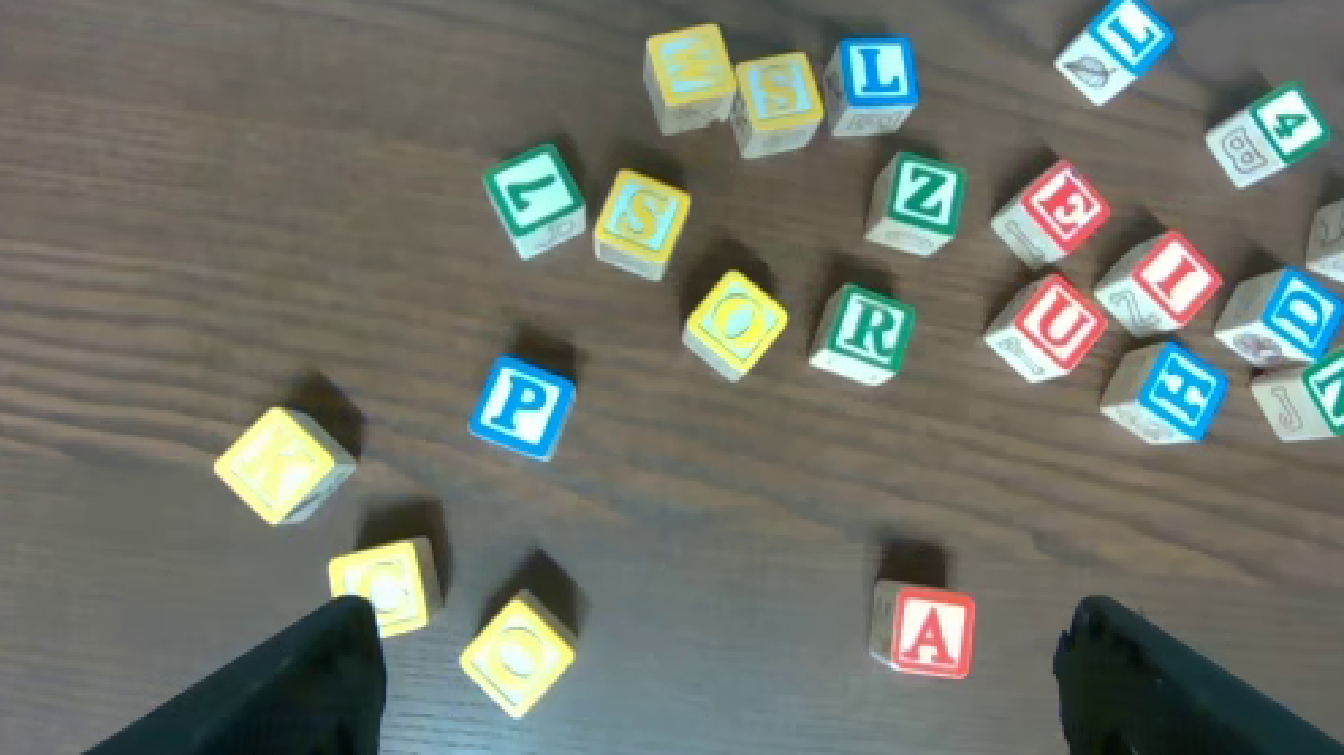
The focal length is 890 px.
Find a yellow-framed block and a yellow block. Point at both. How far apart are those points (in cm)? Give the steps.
Yellow-framed block: at (386, 571), depth ≈ 30.5 cm
Yellow block: at (519, 653), depth ≈ 30.6 cm
Gap across the image ≈ 5.4 cm
Depth gap = 30.6 − 30.5 = 0.1 cm
Straight-line distance = √(gap across the image² + depth gap²) = √(5.4² + 0.1²) = 5.4 cm
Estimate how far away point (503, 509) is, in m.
0.343
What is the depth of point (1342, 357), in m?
0.361
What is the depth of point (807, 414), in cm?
36.3
